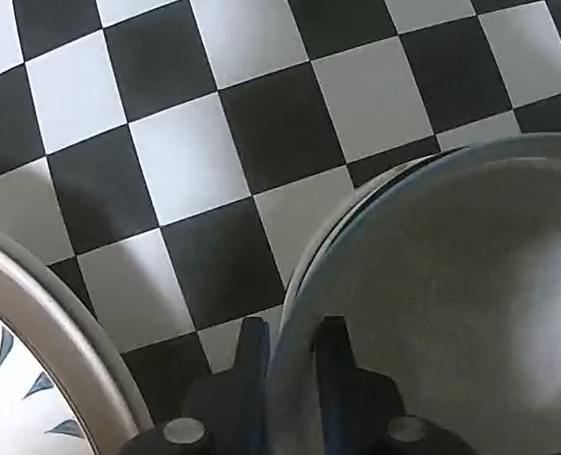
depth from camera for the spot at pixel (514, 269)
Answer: Approximately 0.149 meters
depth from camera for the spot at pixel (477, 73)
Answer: Approximately 0.194 meters
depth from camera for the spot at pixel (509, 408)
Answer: Approximately 0.147 meters
